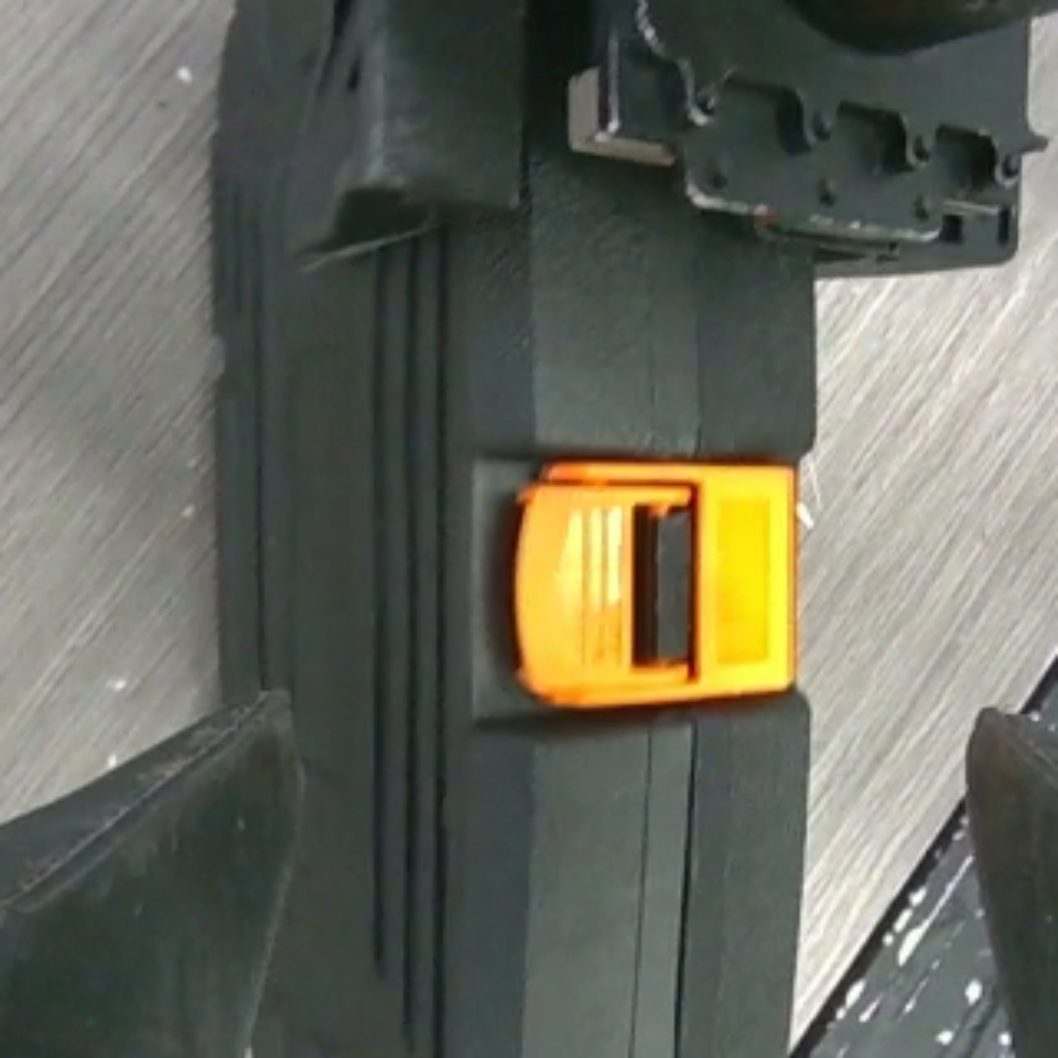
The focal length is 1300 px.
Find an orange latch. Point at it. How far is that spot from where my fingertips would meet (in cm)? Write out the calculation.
Where the fingertips would meet: at (629, 725), depth ≈ 14.9 cm
Orange latch: at (652, 563), depth ≈ 19.6 cm
Ahead = object depth − fingertip depth = 19.6 − 14.9 = 4.7 cm
Right of the fingertips ≈ 0.3 cm
Down from the fingertips ≈ -1.9 cm
Distance = √(ahead² + right² + down²) = √(4.7² + 0.3² + (-1.9)²) = 5.1 cm
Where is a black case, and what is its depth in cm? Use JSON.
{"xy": [533, 986], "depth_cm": 19.6}
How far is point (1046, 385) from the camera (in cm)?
39.4
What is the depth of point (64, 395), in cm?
30.1
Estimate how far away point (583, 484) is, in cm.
19.0
